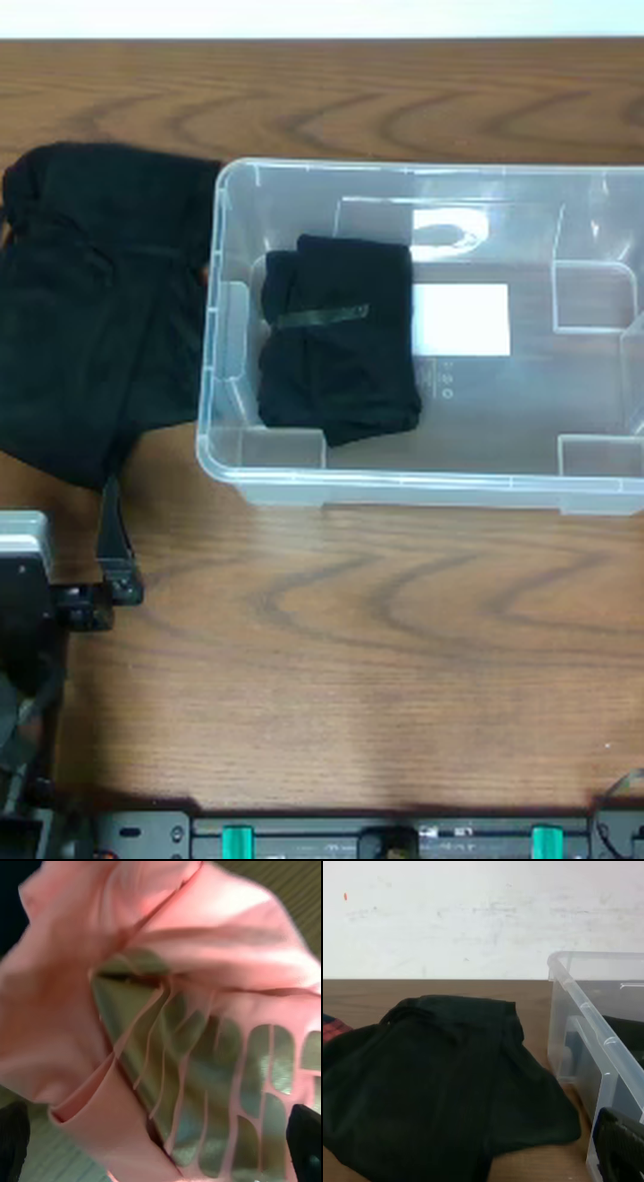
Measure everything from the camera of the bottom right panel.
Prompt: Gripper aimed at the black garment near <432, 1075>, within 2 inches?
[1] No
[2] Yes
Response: 1

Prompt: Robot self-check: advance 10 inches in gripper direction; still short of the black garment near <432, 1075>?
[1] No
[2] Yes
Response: 1

